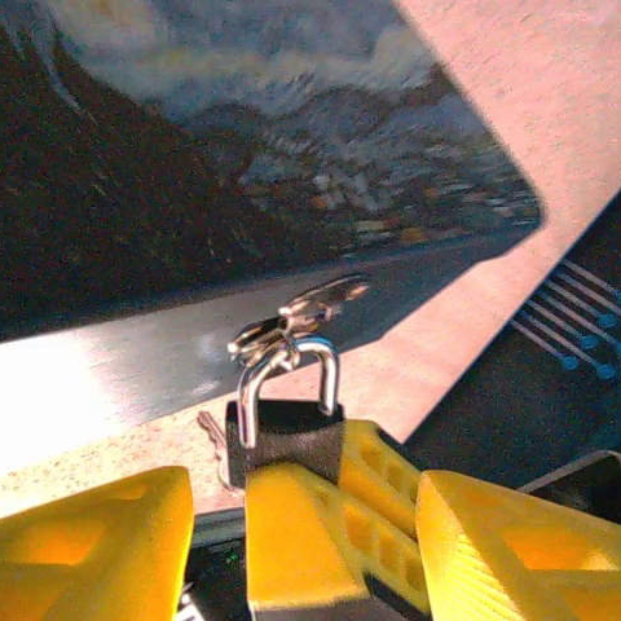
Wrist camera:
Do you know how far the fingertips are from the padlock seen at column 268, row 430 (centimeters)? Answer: 3.7 centimeters
